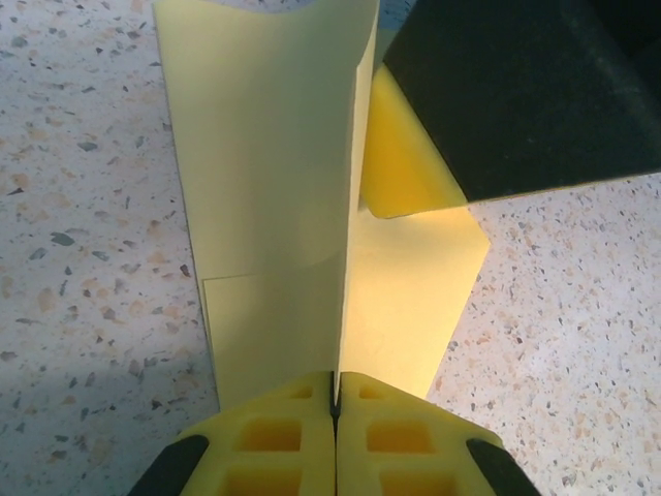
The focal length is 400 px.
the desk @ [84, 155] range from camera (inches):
4.1
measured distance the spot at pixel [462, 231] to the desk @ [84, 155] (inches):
4.7
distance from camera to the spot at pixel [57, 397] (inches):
3.4
